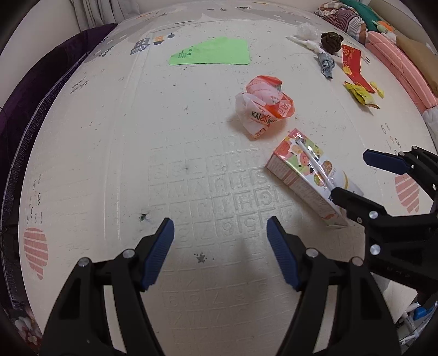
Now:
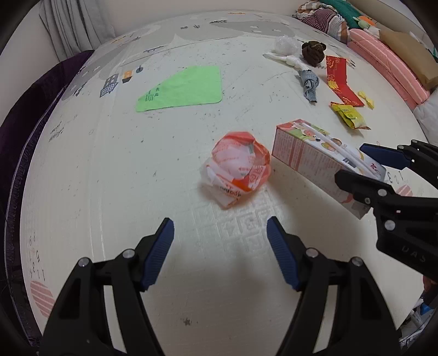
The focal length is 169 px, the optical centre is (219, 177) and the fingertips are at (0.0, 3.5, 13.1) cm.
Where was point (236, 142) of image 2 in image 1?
[267, 81]
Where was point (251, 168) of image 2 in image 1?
[280, 100]
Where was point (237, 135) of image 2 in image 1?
[267, 77]
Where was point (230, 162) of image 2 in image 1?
[263, 91]
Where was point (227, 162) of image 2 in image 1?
[261, 91]
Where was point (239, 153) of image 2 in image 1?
[270, 87]
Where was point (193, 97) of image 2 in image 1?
[223, 58]
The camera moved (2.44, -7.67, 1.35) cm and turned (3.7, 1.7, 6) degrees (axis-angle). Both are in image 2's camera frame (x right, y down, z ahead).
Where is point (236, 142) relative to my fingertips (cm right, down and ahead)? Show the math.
Match in image 1: (267, 81)
Lens distortion: too large to triangulate
Depth by eye: about 17.7 cm
Right of the camera: about 1.7 cm
Down from the camera: about -3.8 cm
Offset = (right, down, depth) - fingertips = (1.7, -3.8, 17.7) - (0.0, 3.5, 13.1) = (1.7, -7.3, 4.6) cm
Would the fingertips close on that exact spot? no
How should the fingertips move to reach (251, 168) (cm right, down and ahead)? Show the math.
Match in image 1: (280, 100)
Lens distortion: too large to triangulate
Depth by eye: about 17.3 cm
Right of the camera = (x - centre x) * depth / focal length = (251 - 219) * 17.3 / 169 = 3.3 cm
Down from the camera = (y - centre y) * depth / focal length = (168 - 177) * 17.3 / 169 = -0.9 cm
Offset = (right, down, depth) - fingertips = (3.3, -0.9, 17.3) - (0.0, 3.5, 13.1) = (3.3, -4.4, 4.2) cm
Would the fingertips close on that exact spot? no
